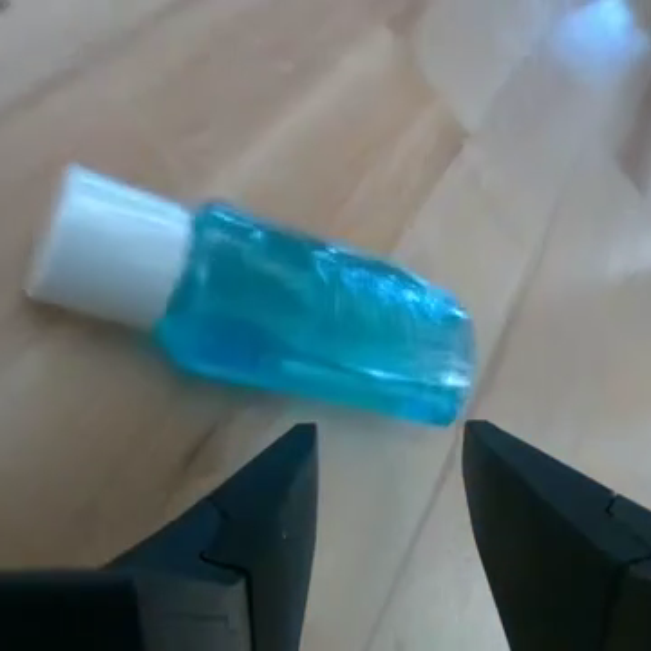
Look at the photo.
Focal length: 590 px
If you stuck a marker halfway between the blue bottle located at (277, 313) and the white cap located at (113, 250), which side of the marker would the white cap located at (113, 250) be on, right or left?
left
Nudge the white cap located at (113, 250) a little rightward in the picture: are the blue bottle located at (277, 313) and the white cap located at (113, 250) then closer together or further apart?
closer together
